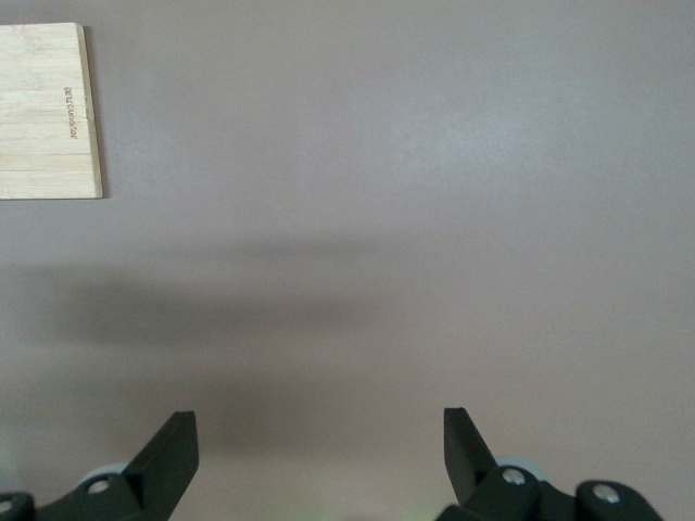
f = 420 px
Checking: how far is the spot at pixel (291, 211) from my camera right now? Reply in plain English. Maybe 23.7in.
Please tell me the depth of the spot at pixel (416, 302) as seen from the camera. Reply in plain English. It's about 24.0in away.
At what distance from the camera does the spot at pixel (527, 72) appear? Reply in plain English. Somewhere near 21.2in.
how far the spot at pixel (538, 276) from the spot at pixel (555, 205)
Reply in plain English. About 3.9in apart.
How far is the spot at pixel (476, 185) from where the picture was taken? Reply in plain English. Roughly 22.5in.
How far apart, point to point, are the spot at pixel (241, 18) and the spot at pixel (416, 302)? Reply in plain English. About 18.0in, straight-line.
